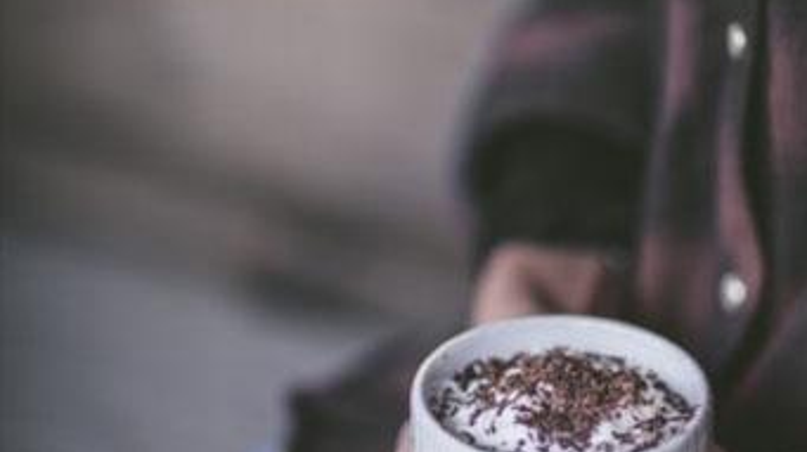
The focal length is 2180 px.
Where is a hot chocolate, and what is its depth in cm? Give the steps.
Location: (559, 405)
Opposite edges: (431, 401), (694, 410)
Apparent span = sqrt((694 - 431)^2 + (410 - 401)^2) = 263 px
Actual span ≈ 7.6 cm
Depth = focal length * actual span / apparent span = 2180 * 7.6 / 263 = 63.0 cm
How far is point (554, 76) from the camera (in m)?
0.892
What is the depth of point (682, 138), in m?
0.793
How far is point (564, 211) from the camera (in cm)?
88.2
